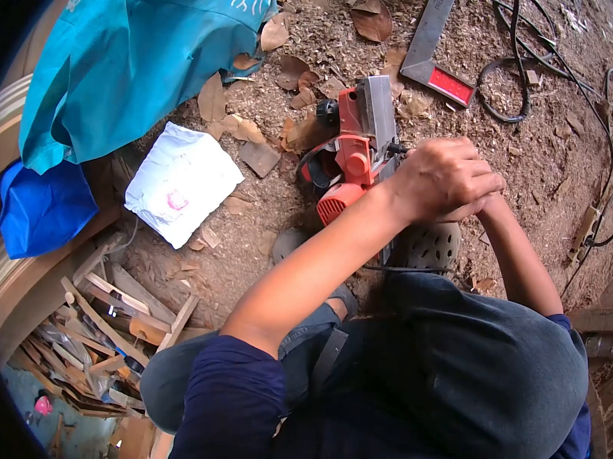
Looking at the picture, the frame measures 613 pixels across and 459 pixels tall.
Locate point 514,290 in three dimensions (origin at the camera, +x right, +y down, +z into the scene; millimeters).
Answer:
(312, 96, 246)

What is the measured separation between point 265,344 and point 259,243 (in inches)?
11.79

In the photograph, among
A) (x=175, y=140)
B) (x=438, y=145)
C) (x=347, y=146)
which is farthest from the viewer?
(x=175, y=140)

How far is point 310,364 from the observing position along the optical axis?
34.8cm

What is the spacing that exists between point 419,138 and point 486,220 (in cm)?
16.8

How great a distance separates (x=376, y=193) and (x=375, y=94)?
120 millimetres

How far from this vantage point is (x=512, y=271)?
0.238 meters

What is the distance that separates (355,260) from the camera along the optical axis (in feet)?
0.857

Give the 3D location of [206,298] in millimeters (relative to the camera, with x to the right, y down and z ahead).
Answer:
(-333, 224, 702)

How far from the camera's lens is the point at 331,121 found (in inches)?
11.85

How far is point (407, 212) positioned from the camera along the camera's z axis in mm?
239

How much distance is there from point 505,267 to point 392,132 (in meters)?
0.264

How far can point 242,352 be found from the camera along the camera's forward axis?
21.6 cm

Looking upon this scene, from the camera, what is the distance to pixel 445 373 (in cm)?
14.0

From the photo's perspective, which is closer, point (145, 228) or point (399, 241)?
point (399, 241)

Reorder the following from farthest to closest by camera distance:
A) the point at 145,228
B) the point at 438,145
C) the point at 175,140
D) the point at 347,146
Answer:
the point at 145,228
the point at 175,140
the point at 347,146
the point at 438,145

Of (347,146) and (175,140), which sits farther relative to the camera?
(175,140)

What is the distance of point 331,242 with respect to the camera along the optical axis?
0.256 m

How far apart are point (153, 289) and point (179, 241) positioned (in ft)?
1.654

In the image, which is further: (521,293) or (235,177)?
(235,177)

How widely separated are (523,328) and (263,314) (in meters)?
0.258

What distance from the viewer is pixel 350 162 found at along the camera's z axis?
10.97 inches

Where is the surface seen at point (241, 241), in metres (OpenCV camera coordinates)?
(-0.153, 0.028, 0.536)
